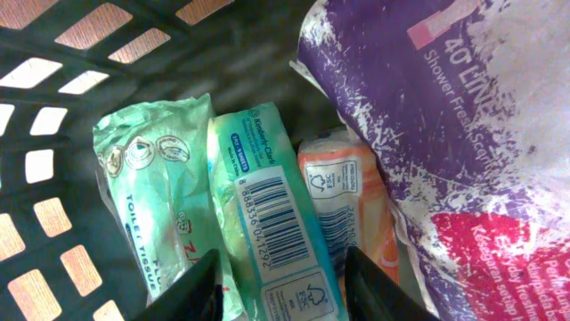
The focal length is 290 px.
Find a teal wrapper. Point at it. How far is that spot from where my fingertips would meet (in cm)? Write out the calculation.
Where the fingertips would meet: pixel (283, 263), depth ~ 9.5 cm
Teal wrapper: pixel (283, 272), depth ~ 8.6 cm
Forward = object depth - fingertip depth = 8.6 - 9.5 = -0.9 cm
Right of the fingertips ~ 0.0 cm
Down from the fingertips ~ -0.1 cm
Total distance = sqrt(forward**2 + right**2 + down**2) = sqrt((-0.9)**2 + 0.0**2 + (-0.1)**2) = 0.9 cm
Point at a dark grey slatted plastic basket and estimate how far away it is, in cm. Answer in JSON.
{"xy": [224, 56], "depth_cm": 14.0}
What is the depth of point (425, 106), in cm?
8.0
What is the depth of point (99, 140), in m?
0.136
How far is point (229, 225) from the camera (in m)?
0.089
